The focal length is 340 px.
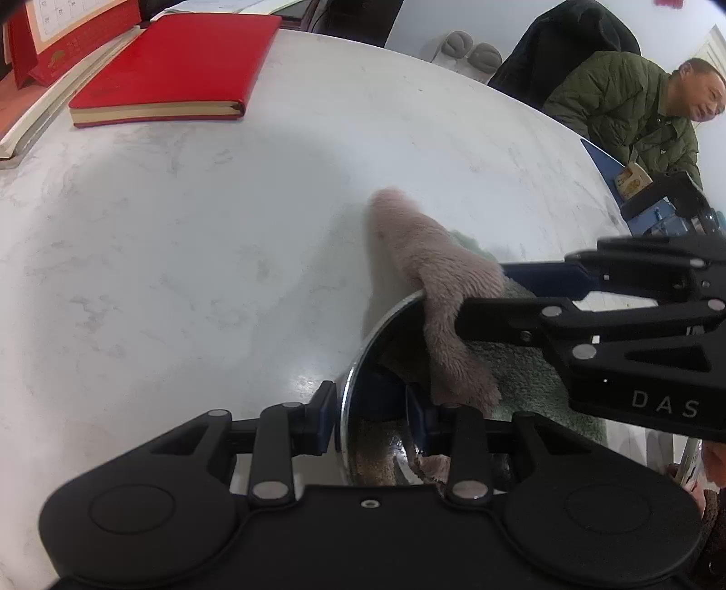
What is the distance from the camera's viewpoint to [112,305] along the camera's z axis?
152 millimetres

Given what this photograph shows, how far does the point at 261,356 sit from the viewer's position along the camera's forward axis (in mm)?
171

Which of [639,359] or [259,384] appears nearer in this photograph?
[639,359]

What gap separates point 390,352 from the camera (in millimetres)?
145

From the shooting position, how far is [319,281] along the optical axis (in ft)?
0.652

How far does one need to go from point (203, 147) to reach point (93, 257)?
11.7cm

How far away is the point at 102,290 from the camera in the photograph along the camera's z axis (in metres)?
0.153

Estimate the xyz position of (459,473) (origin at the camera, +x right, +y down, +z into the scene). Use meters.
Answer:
(0.019, 0.035, 0.066)

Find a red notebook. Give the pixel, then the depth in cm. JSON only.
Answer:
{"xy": [173, 68], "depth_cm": 21.3}

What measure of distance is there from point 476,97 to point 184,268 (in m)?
0.424

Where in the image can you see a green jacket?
[626, 105]

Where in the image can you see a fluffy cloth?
(436, 254)

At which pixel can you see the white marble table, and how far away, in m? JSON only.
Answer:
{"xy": [182, 227], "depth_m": 0.185}

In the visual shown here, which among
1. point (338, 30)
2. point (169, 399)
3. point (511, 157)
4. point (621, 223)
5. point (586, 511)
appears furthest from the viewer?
point (338, 30)

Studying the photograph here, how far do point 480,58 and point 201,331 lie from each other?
6.909 feet

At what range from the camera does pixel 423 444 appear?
100 mm

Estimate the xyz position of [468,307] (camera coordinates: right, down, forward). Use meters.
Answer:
(0.037, -0.002, 0.122)

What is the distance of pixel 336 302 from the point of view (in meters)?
0.197

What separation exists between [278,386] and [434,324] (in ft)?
0.285

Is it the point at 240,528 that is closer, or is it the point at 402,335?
the point at 240,528

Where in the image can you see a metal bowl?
(352, 386)

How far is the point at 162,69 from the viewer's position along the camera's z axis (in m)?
0.209
